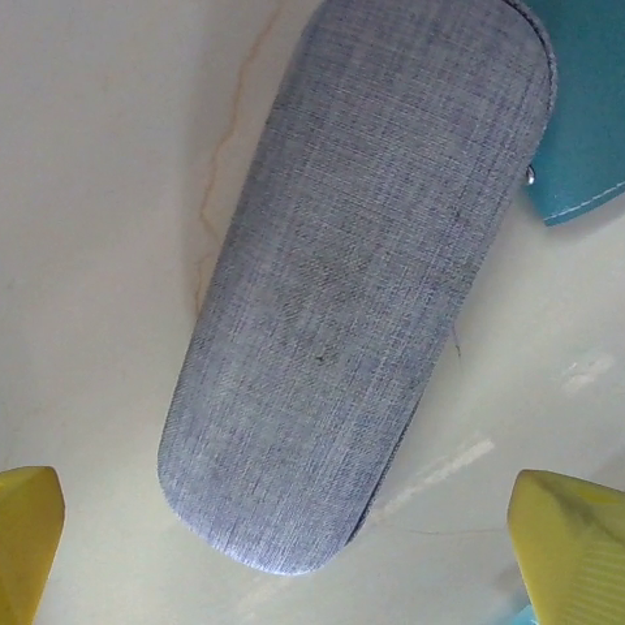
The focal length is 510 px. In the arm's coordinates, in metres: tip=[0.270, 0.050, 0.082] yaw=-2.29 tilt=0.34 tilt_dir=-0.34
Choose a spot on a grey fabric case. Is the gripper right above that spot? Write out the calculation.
Grey fabric case: pixel (348, 288)
Where the gripper would land: (305, 421)
Offset right in the image ≈ 0.010 m
Offset up in the image ≈ 0.034 m
Image right, in the arm's axes = (cos(yaw), sin(yaw)) = (cos(-2.29), sin(-2.29)) = (-0.659, -0.752)
Image up, in the arm's axes = (-sin(yaw), cos(yaw)) = (0.752, -0.659)
Move = offset right × image right + offset up × image up = 0.010 × (-0.659, -0.752) + 0.034 × (0.752, -0.659) = (0.019, -0.030) m
New position = tip + move = (0.270, 0.050) + (0.019, -0.030) = (0.289, 0.020) m
Length of the move = √(0.019² + (-0.030)²) = 0.036 m
Lined up (within 0.02 m)? 0.036 ≥ 0.02, so no
